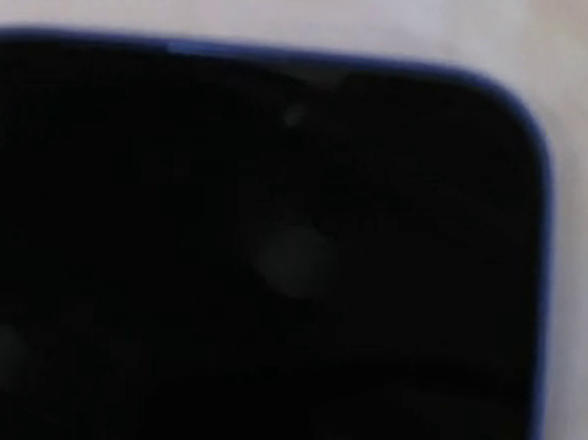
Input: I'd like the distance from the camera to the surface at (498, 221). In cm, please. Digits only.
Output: 11.3
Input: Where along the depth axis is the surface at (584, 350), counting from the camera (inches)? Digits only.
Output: 4.6
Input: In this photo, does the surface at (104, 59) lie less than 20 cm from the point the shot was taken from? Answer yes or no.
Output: Yes.
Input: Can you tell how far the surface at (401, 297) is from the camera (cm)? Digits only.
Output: 10.9
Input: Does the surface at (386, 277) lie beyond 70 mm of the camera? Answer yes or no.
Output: Yes.
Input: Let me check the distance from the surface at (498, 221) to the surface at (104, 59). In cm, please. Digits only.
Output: 4.6
